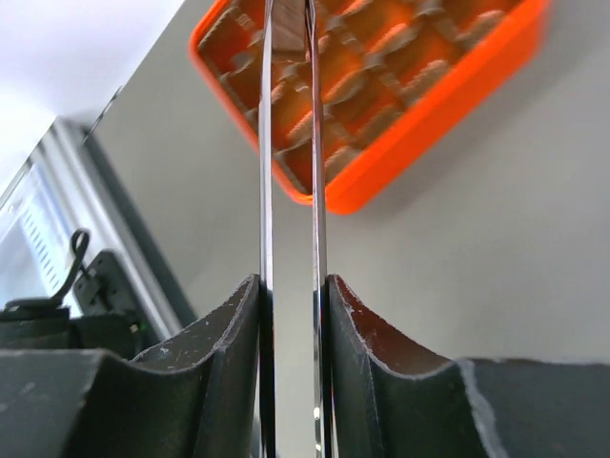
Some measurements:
From the lens, the point at (239,147) is about 33.3 cm away.
The depth of the point at (50,16) is 39.1 cm.
Between the point at (239,147) and the point at (50,16), the distance is 26.7 cm.
The range from the camera to the point at (330,205) is 24.6 cm.
In camera coordinates, the point at (556,346) has a depth of 21.1 cm.
Between the point at (556,346) and the point at (217,362), the distance is 21.9 cm.
In this image, the depth of the point at (283,260) is roughly 30.0 cm.
From where the picture was taken, the point at (217,362) is about 6.6 cm away.
